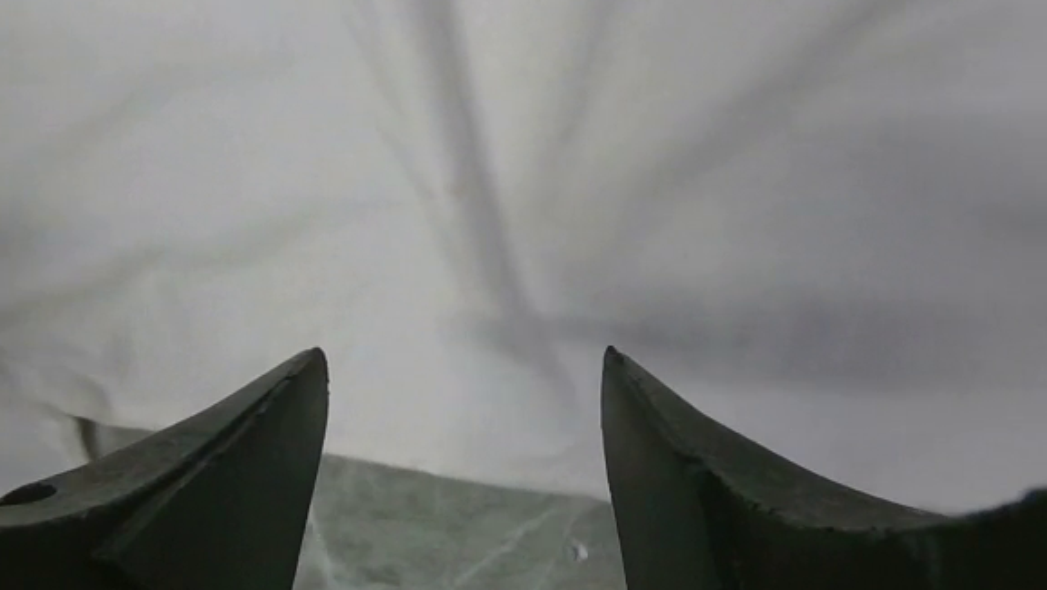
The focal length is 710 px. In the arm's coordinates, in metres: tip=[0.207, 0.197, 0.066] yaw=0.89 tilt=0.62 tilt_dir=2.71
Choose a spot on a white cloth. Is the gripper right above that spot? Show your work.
White cloth: pixel (462, 123)
Going straight down, the gripper lands at: (507, 291)
Error right in the picture ≈ -0.013 m
Error up in the picture ≈ 0.048 m
Picture right, in the arm's axes = (cos(yaw), sin(yaw)) = (cos(0.89), sin(0.89)) = (0.629, 0.777)
Picture up, in the arm's axes = (-sin(yaw), cos(yaw)) = (-0.777, 0.629)
Move = error right × picture right + error up × picture up = -0.013 × (0.629, 0.777) + 0.048 × (-0.777, 0.629) = (-0.045, 0.020) m
Target = tip + move = (0.207, 0.197) + (-0.045, 0.020) = (0.162, 0.217) m
Distance to move = √((-0.045)² + 0.020²) = 0.049 m
Lined up (within 0.02 m)? 0.049 ≥ 0.02, so no
